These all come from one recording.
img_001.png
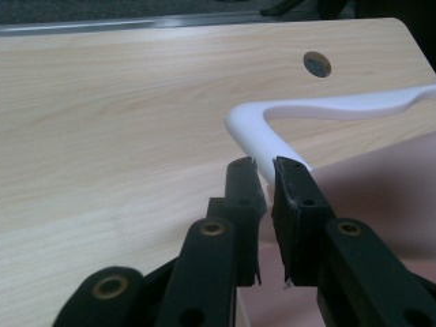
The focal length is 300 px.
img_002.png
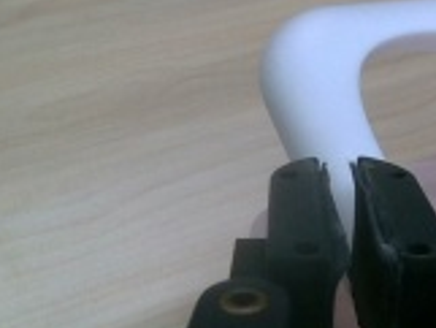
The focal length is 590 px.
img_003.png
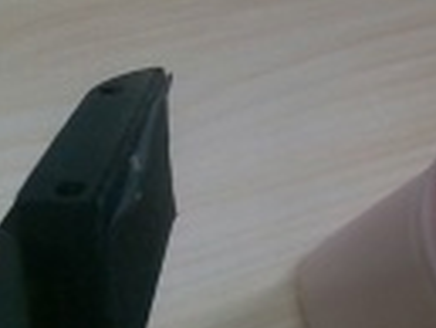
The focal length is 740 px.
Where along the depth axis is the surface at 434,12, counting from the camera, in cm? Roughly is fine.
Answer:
34 centimetres
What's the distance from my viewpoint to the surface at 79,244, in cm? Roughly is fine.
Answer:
7 centimetres
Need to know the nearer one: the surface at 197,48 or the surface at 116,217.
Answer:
the surface at 116,217
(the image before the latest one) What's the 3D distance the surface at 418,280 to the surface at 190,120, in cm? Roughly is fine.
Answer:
27 centimetres
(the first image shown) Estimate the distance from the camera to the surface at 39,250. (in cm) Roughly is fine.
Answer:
28 centimetres
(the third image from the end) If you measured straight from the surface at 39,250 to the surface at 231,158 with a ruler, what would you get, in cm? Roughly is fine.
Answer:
21 centimetres
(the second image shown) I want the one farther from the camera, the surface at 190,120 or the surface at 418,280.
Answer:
the surface at 190,120
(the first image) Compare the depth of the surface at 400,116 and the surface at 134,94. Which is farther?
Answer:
the surface at 400,116
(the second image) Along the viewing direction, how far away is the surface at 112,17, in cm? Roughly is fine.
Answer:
36 centimetres
